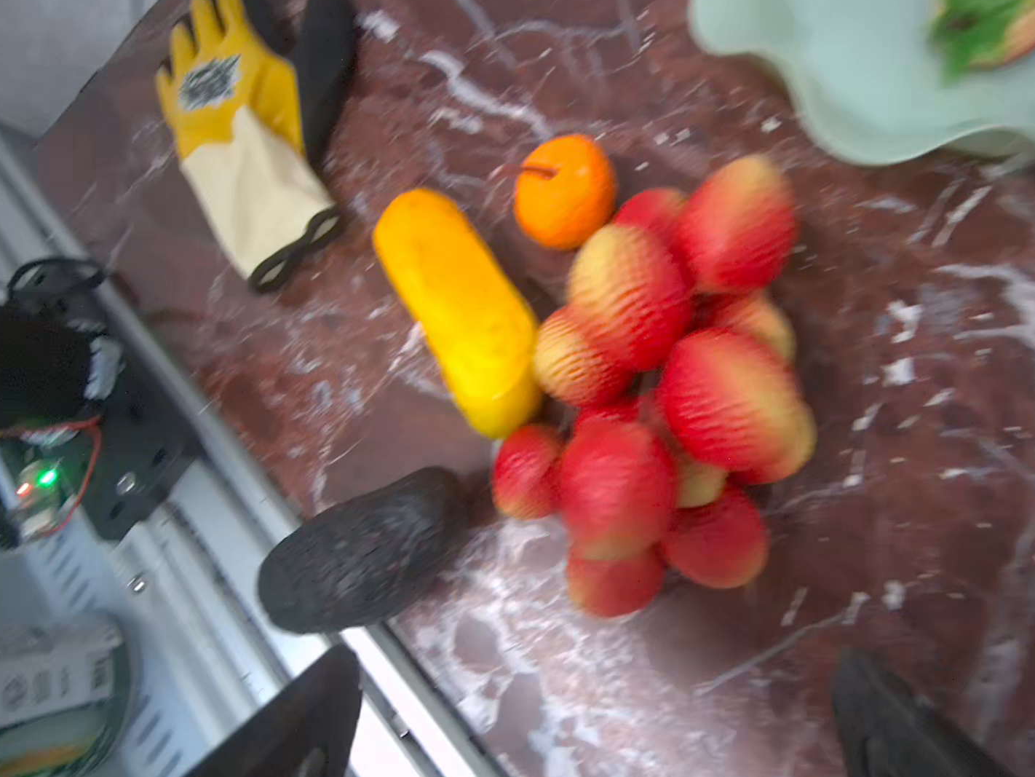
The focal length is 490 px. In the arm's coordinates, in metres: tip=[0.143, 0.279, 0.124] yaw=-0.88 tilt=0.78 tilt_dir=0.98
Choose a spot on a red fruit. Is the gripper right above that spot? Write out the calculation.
Red fruit: at (736, 231)
Going straight down, the gripper lands at: (662, 597)
Gap right in the image ~ 0.036 m
Gap up in the image ~ 0.100 m
Image right, in the arm's axes = (cos(yaw), sin(yaw)) = (cos(-0.88), sin(-0.88)) = (0.637, -0.771)
Image up, in the arm's axes = (-sin(yaw), cos(yaw)) = (0.771, 0.637)
Move = gap right * image right + gap up * image up = 0.036 * (0.637, -0.771) + 0.100 * (0.771, 0.637) = (0.100, 0.036) m
Target = tip + move = (0.143, 0.279) + (0.100, 0.036) = (0.243, 0.315) m
Distance to move = sqrt(0.100**2 + 0.036**2) = 0.106 m
Lined up (within 0.02 m)? 0.106 >= 0.02, so no
